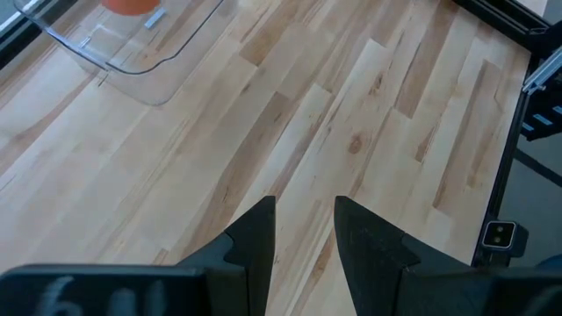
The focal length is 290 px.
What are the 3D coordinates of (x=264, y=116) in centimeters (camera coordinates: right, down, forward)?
(-2.8, -6.7, 43.5)

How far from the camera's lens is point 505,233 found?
422 millimetres

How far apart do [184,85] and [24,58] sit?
0.211 meters

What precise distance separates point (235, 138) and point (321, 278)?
23.3 centimetres

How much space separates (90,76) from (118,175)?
0.150m

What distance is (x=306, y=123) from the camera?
1.466ft

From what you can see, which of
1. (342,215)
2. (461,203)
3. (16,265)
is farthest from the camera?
(461,203)

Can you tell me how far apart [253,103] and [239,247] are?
388 mm

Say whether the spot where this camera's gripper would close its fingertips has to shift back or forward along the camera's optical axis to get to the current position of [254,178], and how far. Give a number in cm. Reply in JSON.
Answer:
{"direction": "forward", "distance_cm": 29.9}

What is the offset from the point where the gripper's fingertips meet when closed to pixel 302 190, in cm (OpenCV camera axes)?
(1.9, 2.6, 30.9)

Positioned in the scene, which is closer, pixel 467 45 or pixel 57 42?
pixel 57 42

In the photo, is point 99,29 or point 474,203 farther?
point 474,203

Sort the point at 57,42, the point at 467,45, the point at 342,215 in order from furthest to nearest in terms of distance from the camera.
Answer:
the point at 467,45 → the point at 57,42 → the point at 342,215

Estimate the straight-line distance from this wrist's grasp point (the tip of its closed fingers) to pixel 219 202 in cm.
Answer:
29.9

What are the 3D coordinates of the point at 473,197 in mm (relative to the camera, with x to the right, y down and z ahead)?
(323, 64, 477)

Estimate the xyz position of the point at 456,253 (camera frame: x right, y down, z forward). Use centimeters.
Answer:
(27.4, 14.7, 44.5)

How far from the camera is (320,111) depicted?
457mm

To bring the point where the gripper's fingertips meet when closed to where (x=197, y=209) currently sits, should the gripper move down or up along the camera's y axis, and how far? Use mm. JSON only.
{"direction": "down", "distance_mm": 47}

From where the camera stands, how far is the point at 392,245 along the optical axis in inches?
2.68

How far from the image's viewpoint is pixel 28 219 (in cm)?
33.9

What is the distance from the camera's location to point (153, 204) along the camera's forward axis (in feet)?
1.221

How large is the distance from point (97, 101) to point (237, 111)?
0.632ft

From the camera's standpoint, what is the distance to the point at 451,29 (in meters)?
0.565

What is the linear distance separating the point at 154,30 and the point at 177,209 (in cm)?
27.6

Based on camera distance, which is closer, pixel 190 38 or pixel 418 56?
pixel 190 38

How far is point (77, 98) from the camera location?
15.14 inches

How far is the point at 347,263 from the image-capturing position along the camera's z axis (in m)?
0.091
